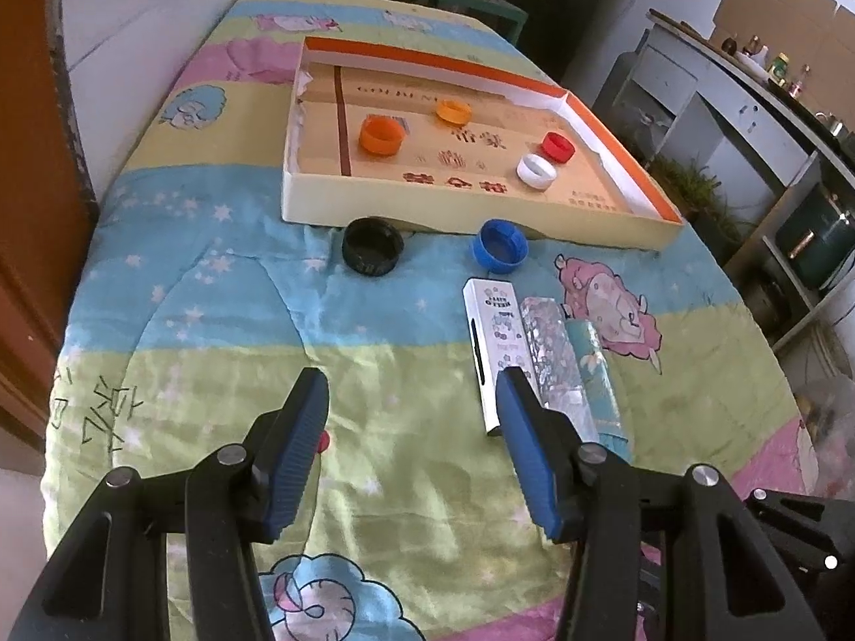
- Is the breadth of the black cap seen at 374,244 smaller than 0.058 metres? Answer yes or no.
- Yes
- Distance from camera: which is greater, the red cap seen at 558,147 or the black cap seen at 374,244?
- The red cap
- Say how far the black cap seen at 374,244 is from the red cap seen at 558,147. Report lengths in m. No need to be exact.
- Approximately 0.22 metres
